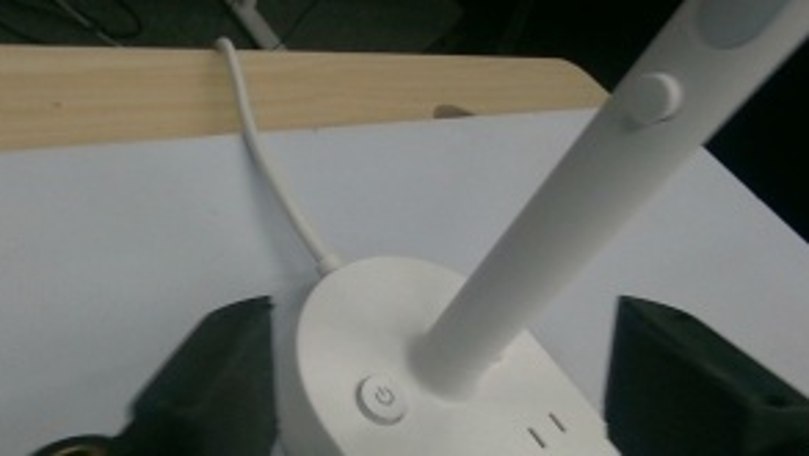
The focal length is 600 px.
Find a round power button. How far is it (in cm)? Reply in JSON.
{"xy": [379, 391], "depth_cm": 18.5}
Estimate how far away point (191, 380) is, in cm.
7.5
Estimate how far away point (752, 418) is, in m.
0.069
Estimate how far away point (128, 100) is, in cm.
29.8
